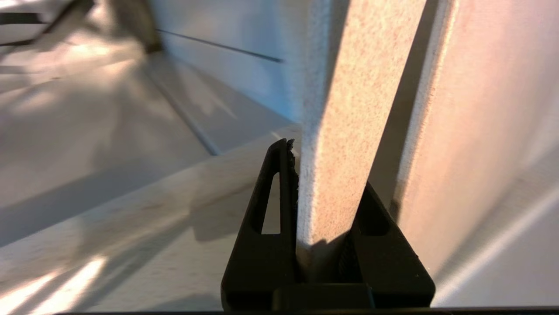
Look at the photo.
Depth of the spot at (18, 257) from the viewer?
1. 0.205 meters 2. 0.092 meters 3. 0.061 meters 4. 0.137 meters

4.

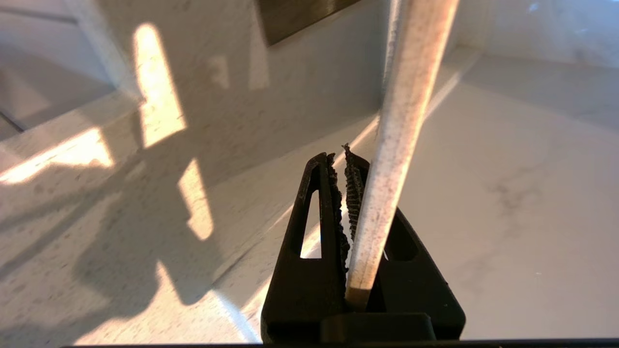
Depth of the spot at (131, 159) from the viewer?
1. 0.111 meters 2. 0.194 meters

2.

